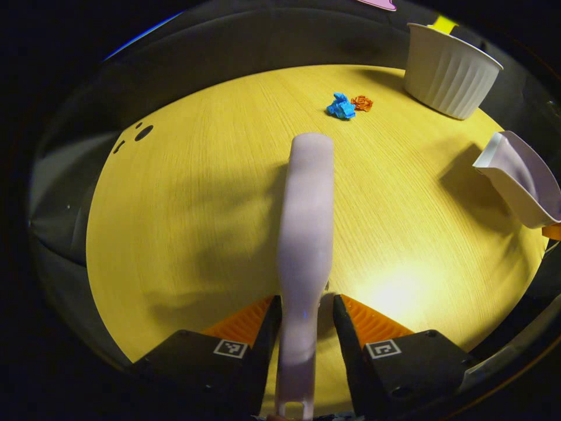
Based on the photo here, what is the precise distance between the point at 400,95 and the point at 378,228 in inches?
13.25

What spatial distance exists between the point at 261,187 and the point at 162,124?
297 millimetres

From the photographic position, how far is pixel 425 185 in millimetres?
166

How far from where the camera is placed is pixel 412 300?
12.2cm

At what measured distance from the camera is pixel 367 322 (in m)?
0.08

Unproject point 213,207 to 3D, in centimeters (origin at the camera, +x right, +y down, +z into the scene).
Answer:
(-7.1, -0.3, 18.6)

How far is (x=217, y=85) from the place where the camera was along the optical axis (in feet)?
1.04

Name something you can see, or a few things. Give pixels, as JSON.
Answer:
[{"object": "broom", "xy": [307, 234]}]

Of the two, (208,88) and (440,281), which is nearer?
(440,281)

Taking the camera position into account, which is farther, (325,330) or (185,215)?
(185,215)

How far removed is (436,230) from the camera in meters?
0.14

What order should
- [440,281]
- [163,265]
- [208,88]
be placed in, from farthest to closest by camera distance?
1. [208,88]
2. [163,265]
3. [440,281]

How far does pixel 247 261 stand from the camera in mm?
160

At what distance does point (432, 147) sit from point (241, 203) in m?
0.27

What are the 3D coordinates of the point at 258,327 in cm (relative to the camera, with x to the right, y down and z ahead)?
(-1.5, 7.6, 8.7)

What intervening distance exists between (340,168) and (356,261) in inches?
4.34

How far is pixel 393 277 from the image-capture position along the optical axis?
13.5cm

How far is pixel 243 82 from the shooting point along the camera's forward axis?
1.005ft
